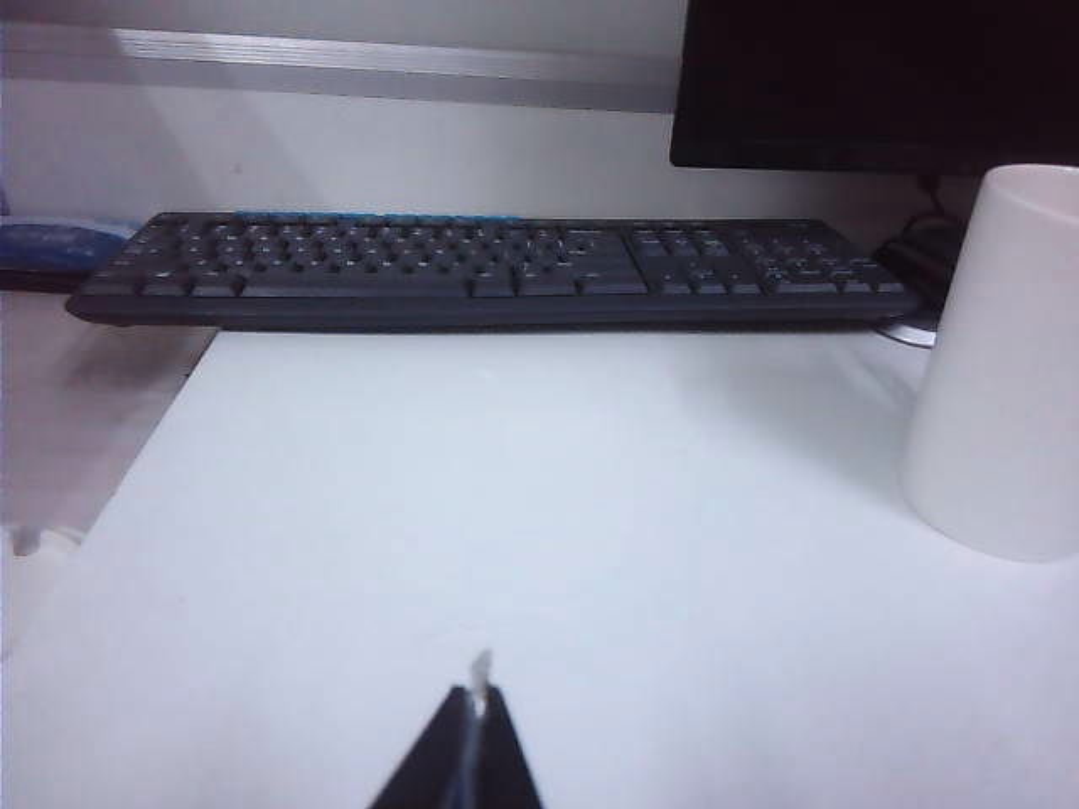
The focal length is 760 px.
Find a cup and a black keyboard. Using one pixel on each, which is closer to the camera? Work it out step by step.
Cup: at (1003, 363), depth: about 25.0 cm
Black keyboard: at (491, 267), depth: about 42.4 cm
Compare the depths: 25.0 < 42.4
Closer: cup
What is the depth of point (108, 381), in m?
0.440
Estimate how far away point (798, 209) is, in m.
0.612
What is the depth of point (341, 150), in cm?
57.5
